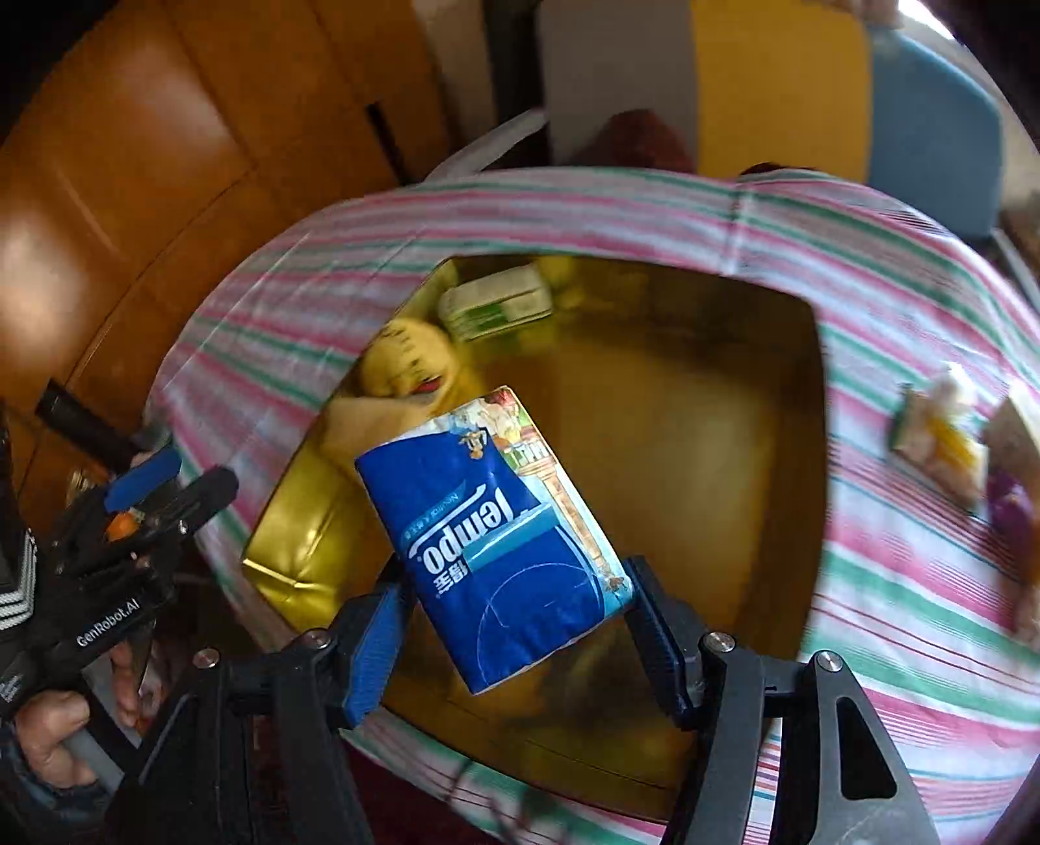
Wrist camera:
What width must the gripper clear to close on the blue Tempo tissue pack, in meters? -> 0.047 m
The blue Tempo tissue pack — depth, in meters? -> 0.091 m
